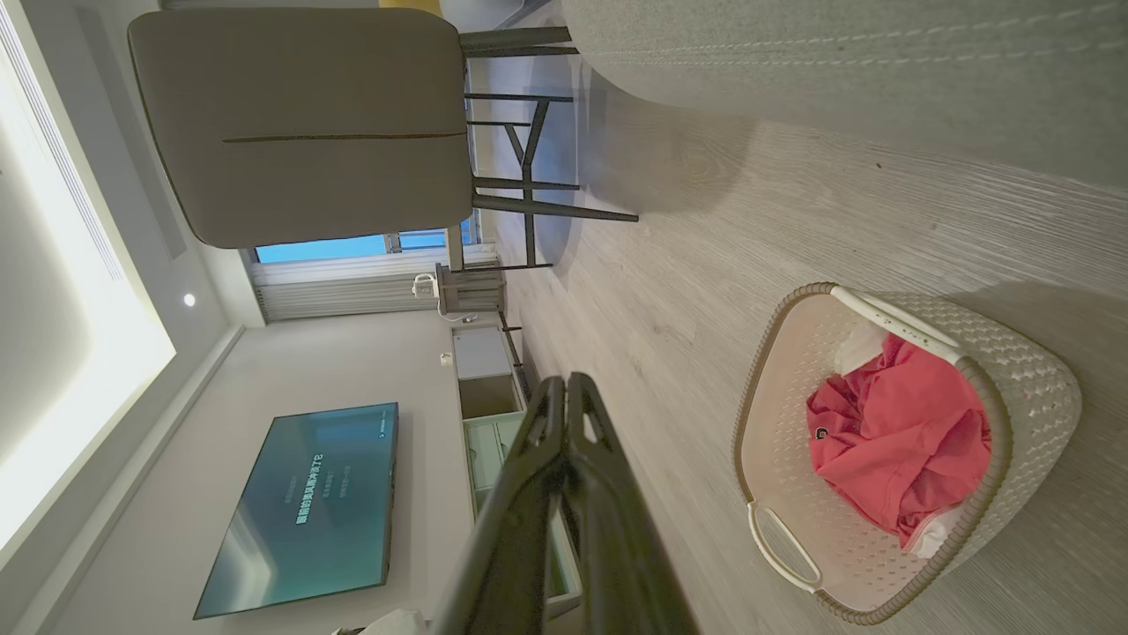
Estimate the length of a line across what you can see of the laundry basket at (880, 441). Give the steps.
Real size ≈ 31.0 cm
Edges: (792, 583), (964, 308)
Apparent size = √((964 − 792)² + (583 − 308)²) = 324 px
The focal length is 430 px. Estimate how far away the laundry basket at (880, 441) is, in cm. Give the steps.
Distance = focal length × real size ÷ apparent size = 430 × 31.0 ÷ 324 = 41.1 cm
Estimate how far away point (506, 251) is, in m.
3.293
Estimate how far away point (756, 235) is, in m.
0.672
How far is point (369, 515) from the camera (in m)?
1.947
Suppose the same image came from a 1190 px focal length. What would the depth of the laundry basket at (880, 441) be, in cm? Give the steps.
Distance = focal length × real size ÷ apparent size = 1190 × 31.0 ÷ 324 = 113.9 cm
